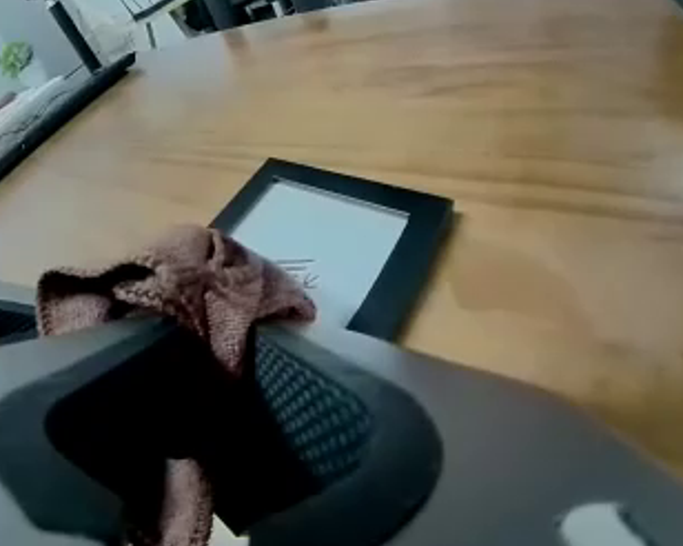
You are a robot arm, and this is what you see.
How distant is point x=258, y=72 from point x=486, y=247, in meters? 0.290 m.
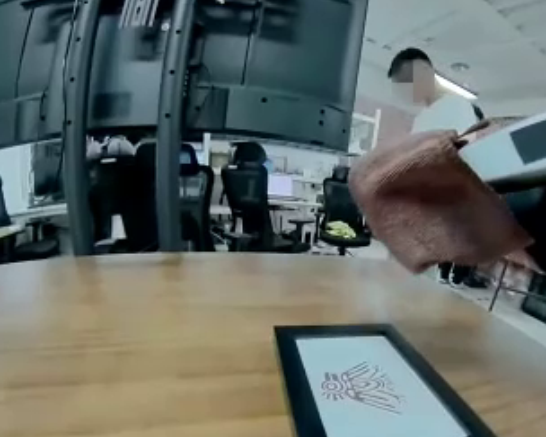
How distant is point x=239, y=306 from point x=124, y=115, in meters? 0.592 m.
